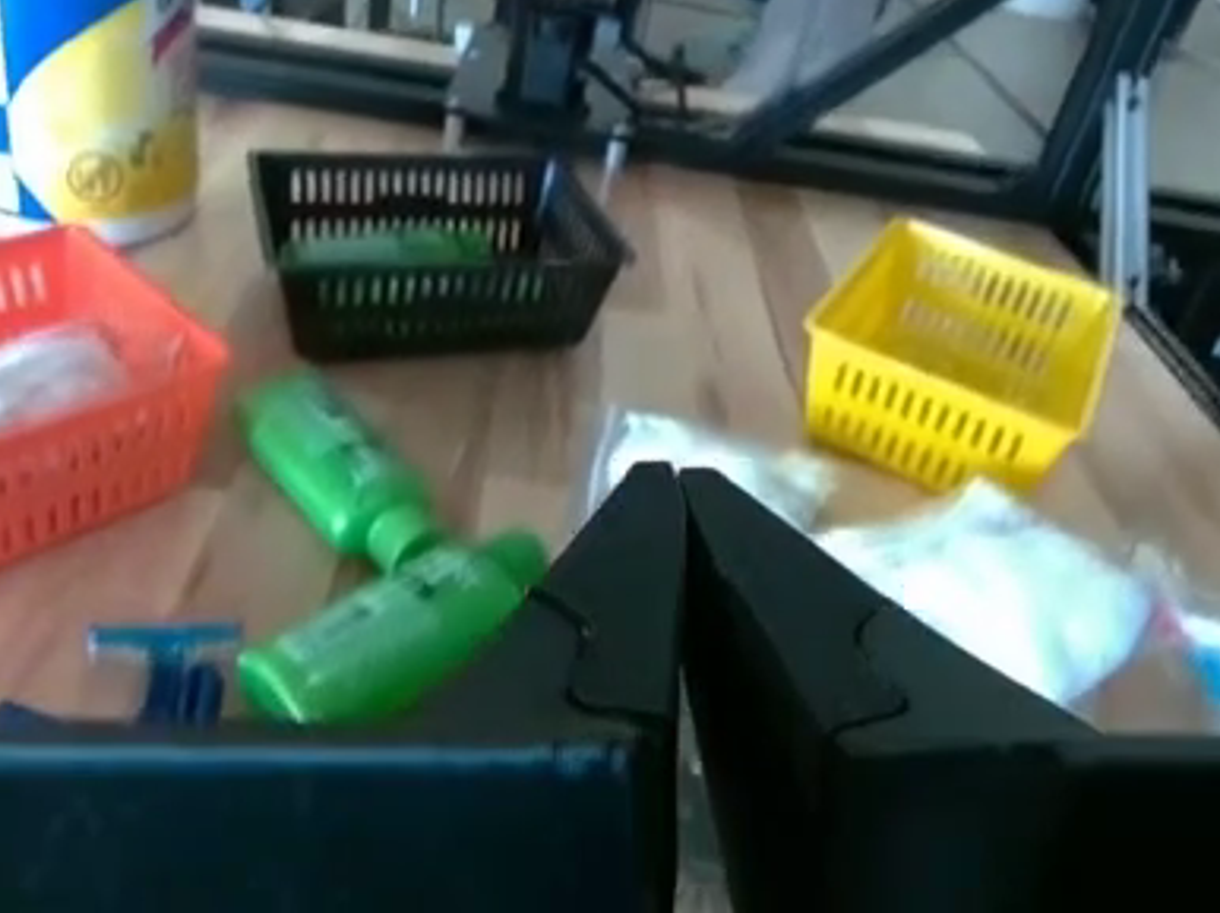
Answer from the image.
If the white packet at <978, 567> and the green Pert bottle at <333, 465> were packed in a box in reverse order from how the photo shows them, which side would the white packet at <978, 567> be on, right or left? left
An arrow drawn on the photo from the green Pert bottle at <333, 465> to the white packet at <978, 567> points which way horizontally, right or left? right
